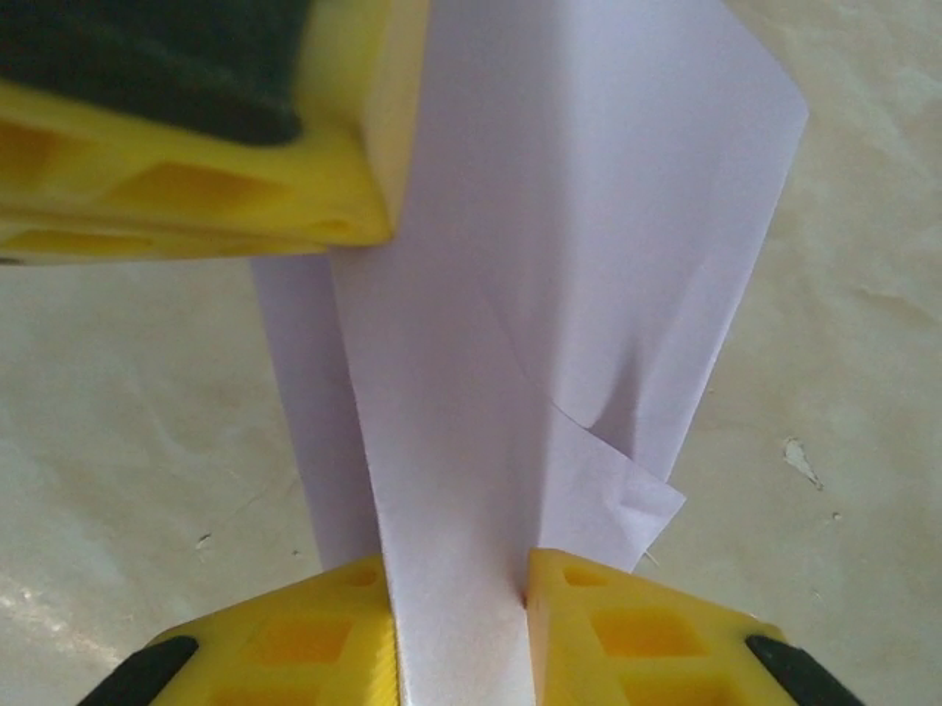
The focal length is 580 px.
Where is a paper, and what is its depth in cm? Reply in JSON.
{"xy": [607, 143], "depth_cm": 13.0}
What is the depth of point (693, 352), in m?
0.127
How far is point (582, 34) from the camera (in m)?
0.131
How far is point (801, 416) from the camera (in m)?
0.130
